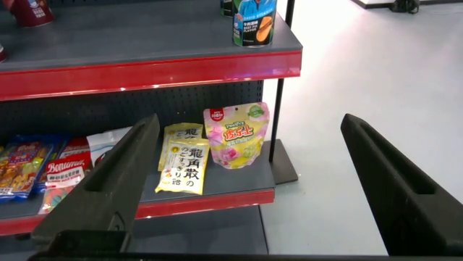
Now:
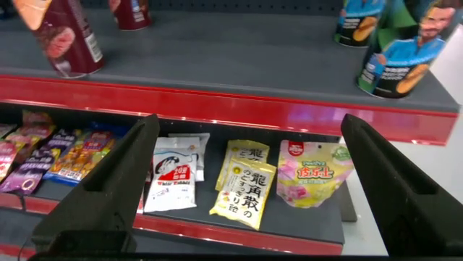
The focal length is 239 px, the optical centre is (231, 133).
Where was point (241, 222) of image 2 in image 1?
[185, 192]
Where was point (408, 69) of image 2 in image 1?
[257, 21]
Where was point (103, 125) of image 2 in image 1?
[29, 136]
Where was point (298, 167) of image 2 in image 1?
[223, 131]
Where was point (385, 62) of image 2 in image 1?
[242, 19]
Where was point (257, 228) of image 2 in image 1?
[200, 193]
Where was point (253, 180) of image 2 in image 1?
[191, 154]
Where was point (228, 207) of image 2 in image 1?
[172, 182]
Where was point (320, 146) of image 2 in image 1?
[236, 109]
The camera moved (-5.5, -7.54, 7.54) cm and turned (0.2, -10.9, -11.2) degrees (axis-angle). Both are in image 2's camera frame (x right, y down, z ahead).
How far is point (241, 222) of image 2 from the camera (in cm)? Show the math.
In image 1: (185, 192)
Lens distortion: small
Corrected for the turn = (185, 192) rotated by (-0.2, 10.9, 11.2) degrees = (220, 186)
Shift in y = 186 − 222 = -36 px
Pixels from centre = 186 − 133 = 53 px
Depth = (focal length × move down − pixels from centre × move ahead) / shift = (239 × (-7.54) − 53 × 7.54) / (-36) = (-1802.06 − 399.62) / (-36) = -2201.68 / (-36) = 61.2 cm
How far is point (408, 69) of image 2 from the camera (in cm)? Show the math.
In image 1: (257, 21)
Lens distortion: small
Corrected for the turn = (257, 21) rotated by (-0.2, 10.9, 11.2) degrees = (327, 29)
Shift in x = 327 − 408 = -81 px
Pixels from centre = 327 − 231 = 96 px
Depth = (focal length × move right − pixels from centre × move ahead) / shift = (239 × (-5.5) − 96 × 7.54) / (-81) = (-1314.5 − 723.84) / (-81) = -2038.34 / (-81) = 25.2 cm
